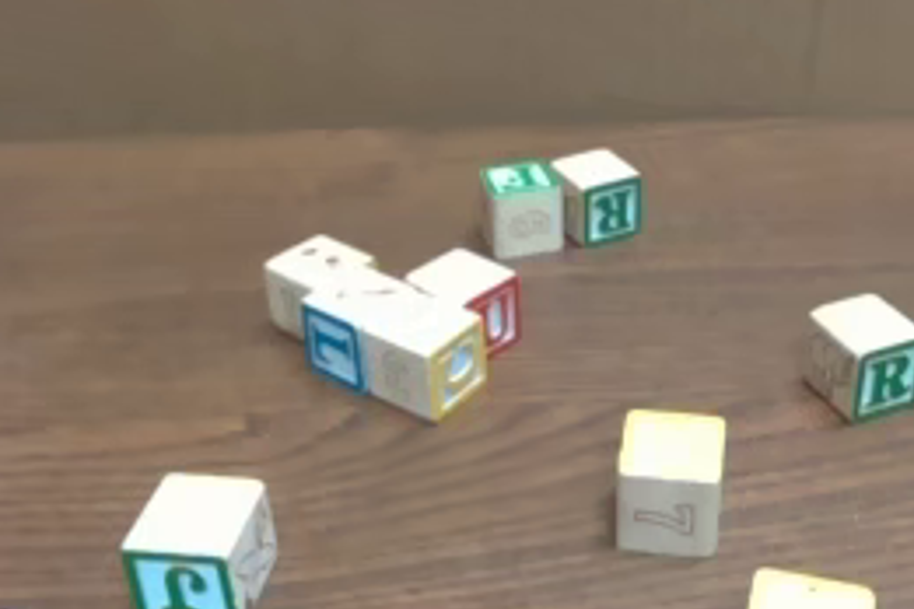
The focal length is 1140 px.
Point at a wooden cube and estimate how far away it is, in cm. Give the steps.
Location: (204, 537)
Opposite edges: (123, 547), (274, 557)
Span in pixels = sqrt((274 - 123)^2 + (557 - 547)^2) = 151 px
Real span: about 4.1 cm
Depth = focal length * real span / span in pixels = 1140 * 4.1 / 151 = 31.0 cm
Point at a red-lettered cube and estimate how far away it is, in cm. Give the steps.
Location: (460, 278)
Opposite edges: (439, 258), (521, 329)
Span in pixels = sqrt((521 - 439)^2 + (329 - 258)^2) = 108 px
Real span: about 4.1 cm
Depth = focal length * real span / span in pixels = 1140 * 4.1 / 108 = 43.3 cm
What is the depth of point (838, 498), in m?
0.361
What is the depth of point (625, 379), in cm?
41.6
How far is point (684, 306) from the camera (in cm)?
46.0
